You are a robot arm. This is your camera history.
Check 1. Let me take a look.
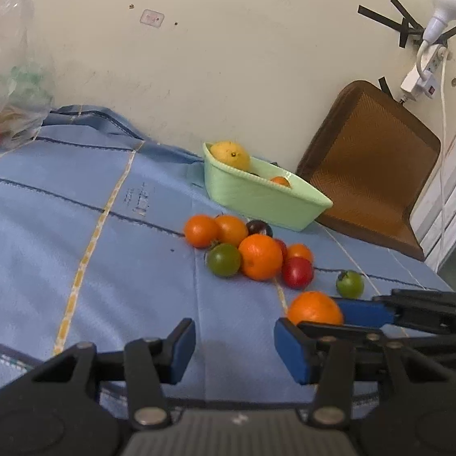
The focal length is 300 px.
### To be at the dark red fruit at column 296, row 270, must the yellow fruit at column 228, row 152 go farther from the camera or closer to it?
Closer.

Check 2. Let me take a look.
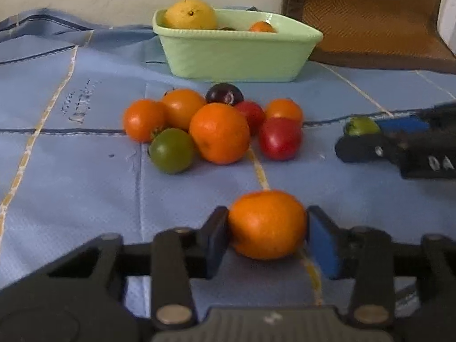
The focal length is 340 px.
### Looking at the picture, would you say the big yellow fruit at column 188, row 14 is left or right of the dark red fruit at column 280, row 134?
Left.

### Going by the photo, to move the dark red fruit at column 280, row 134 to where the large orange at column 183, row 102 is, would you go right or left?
Left.

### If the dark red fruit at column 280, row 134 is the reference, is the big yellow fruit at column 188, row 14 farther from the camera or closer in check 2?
Farther.

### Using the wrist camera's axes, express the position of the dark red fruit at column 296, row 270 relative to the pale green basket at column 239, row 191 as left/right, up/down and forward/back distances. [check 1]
Right by 4.9 cm, then down by 8.6 cm, then back by 8.2 cm.

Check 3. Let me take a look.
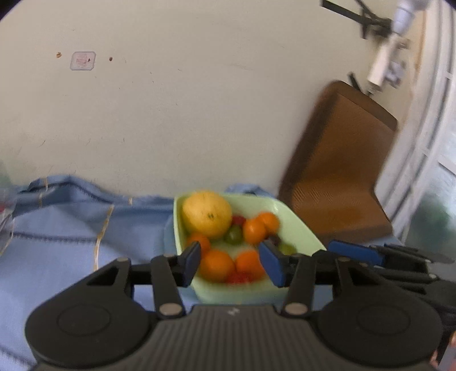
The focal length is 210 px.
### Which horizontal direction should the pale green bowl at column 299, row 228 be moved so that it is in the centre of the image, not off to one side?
Left.

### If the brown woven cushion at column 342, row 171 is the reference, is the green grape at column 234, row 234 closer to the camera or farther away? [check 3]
Closer.

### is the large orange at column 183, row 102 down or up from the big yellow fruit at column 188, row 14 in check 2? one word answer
Down.

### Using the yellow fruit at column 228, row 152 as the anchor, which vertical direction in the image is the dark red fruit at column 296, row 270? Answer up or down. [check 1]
Down.

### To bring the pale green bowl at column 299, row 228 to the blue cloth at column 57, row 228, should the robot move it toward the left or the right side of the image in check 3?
Left.

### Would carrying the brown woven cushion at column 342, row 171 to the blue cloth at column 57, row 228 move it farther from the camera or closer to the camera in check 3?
Closer.

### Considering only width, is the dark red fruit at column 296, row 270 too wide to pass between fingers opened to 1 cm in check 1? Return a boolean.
True

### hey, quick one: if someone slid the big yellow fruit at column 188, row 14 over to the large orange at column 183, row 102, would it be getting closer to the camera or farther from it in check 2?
Closer.

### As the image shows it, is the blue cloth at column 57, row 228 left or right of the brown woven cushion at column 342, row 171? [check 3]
Left.

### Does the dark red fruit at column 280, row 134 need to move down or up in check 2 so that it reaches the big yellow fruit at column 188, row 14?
Up.

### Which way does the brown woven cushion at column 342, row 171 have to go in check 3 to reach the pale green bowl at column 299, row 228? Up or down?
Down.

